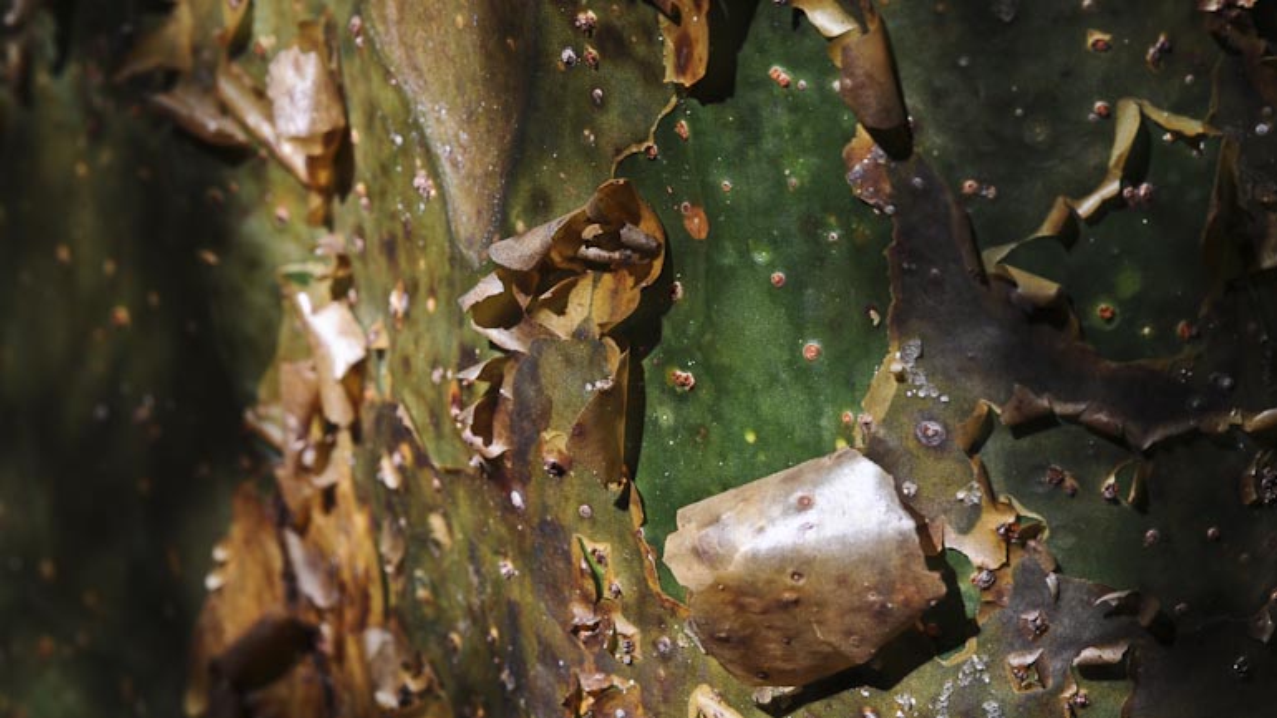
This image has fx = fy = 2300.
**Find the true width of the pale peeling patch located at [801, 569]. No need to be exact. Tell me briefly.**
I'd say 2 inches.

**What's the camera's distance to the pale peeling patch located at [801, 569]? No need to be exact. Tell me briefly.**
It's about 18 inches away.

